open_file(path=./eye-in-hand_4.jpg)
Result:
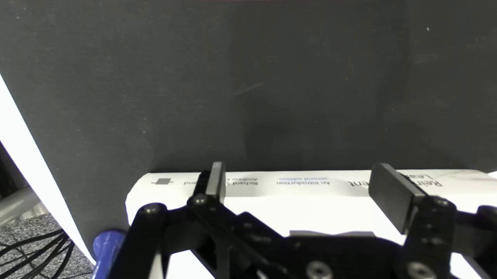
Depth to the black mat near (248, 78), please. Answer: 7.0 inches
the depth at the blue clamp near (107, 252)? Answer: 7.7 inches
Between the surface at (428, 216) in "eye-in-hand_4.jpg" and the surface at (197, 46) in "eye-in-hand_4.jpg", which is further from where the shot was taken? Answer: the surface at (197, 46) in "eye-in-hand_4.jpg"
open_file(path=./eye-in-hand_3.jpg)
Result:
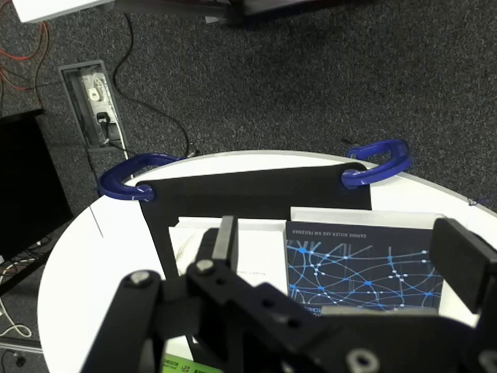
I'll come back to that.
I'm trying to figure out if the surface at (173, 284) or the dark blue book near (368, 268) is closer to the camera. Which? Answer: the surface at (173, 284)
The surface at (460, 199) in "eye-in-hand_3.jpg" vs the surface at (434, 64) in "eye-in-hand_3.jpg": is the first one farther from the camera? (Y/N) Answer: N
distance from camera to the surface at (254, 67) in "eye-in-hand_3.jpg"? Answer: 46.5 inches
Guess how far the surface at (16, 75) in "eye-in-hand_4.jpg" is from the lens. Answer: 6.8 inches
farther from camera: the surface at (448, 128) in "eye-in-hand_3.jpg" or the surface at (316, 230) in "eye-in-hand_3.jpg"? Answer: the surface at (448, 128) in "eye-in-hand_3.jpg"
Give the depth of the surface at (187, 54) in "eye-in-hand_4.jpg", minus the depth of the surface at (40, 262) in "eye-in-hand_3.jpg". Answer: -53.9 inches
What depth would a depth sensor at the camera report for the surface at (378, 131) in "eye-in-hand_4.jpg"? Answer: 7.5 inches
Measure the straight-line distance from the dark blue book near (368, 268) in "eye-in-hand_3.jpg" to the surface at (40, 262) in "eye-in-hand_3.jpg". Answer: 59.2 inches
